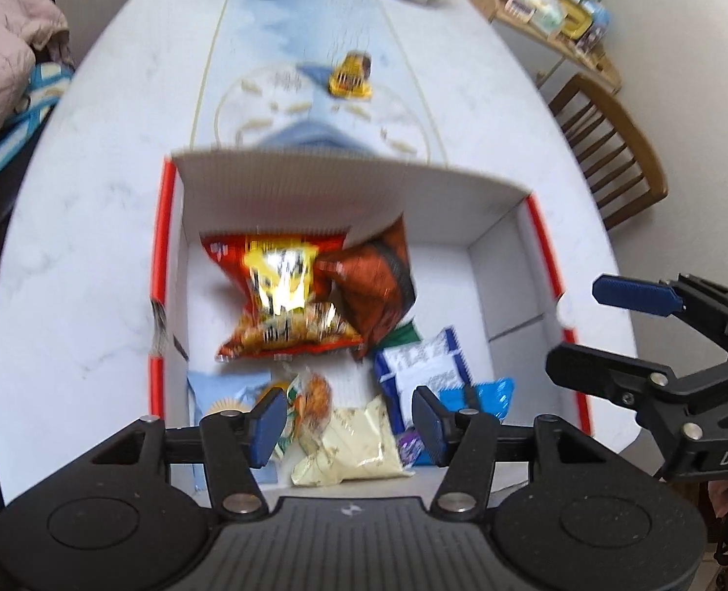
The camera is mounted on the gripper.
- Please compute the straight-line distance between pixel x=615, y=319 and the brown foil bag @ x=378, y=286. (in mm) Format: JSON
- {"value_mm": 401}
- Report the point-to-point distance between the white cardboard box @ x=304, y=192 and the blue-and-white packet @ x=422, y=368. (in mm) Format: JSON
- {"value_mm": 158}
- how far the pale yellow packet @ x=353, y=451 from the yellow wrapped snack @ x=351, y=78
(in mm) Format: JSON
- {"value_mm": 404}
